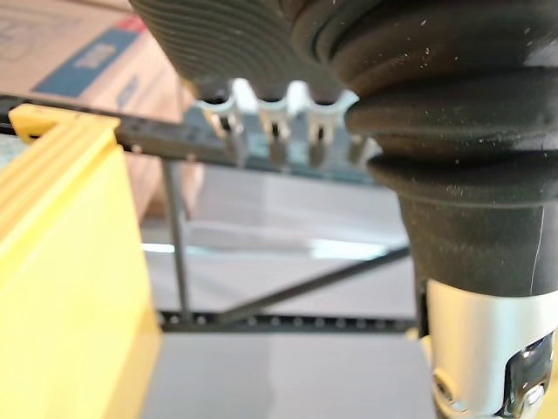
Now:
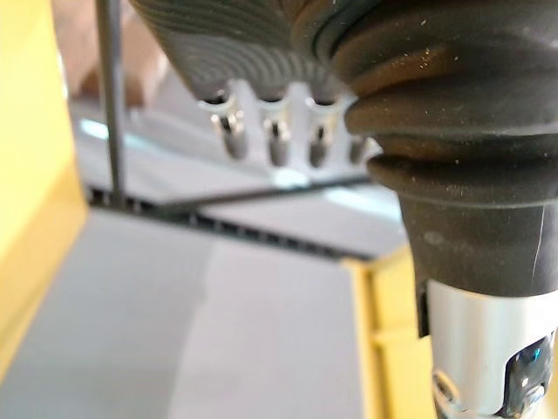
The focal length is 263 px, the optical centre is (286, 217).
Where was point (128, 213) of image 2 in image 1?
[195, 328]
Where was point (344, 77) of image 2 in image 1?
on the gripper
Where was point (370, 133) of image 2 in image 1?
on the gripper
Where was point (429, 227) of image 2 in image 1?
on the gripper
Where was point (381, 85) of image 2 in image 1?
on the gripper
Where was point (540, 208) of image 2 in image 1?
on the gripper
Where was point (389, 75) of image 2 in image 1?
on the gripper
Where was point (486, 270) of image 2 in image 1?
on the gripper
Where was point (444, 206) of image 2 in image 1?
on the gripper
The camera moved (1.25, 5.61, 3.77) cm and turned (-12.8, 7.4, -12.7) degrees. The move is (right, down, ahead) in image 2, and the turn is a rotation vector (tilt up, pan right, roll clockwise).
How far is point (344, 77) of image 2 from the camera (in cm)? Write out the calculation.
Same point in image 1: it moves with the camera, so can't triangulate
Depth ≈ 7.5 cm
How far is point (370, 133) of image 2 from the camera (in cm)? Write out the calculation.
Same point in image 1: it moves with the camera, so can't triangulate
Depth ≈ 7.4 cm
